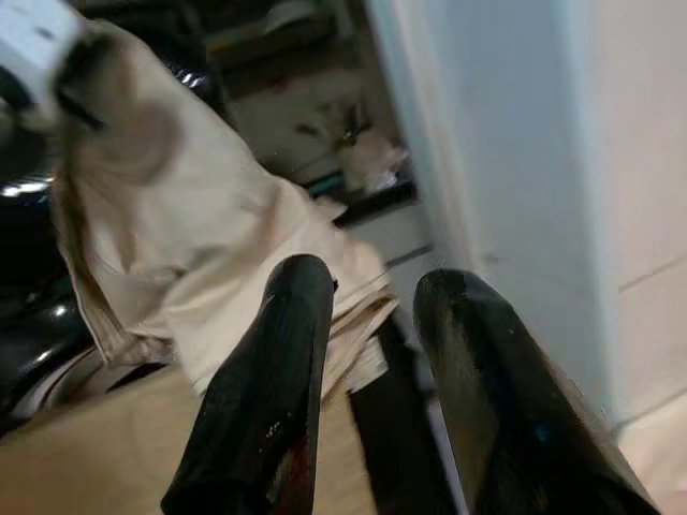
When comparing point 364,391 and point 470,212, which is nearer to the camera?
point 470,212

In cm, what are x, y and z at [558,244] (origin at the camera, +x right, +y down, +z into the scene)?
(14.0, -0.5, 27.4)

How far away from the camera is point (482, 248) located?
0.364 m

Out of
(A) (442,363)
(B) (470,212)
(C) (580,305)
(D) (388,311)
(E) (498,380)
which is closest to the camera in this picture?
(E) (498,380)

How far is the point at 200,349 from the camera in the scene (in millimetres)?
398

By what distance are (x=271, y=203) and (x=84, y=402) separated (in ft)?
0.820

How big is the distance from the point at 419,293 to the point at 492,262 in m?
0.276

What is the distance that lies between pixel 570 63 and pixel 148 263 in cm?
39.5

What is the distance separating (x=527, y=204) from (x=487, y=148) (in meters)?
0.051

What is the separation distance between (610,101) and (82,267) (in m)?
0.452

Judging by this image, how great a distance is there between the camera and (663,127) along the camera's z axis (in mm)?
235

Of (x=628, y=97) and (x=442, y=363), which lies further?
(x=628, y=97)

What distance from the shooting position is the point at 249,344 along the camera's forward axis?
68 millimetres

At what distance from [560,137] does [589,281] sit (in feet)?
0.292

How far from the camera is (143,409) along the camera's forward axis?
389 mm

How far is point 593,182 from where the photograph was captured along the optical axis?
0.234 metres

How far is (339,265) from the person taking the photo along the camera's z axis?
0.426 m

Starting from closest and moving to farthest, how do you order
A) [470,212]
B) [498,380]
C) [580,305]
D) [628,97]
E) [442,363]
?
1. [498,380]
2. [442,363]
3. [628,97]
4. [580,305]
5. [470,212]

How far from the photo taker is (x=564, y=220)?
0.262 meters

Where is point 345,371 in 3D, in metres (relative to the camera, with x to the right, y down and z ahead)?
(0.006, 0.121, 0.440)

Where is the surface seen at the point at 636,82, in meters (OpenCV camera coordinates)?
(0.154, -0.088, 0.223)

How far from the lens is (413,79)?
1.135 feet

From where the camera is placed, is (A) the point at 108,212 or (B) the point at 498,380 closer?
(B) the point at 498,380
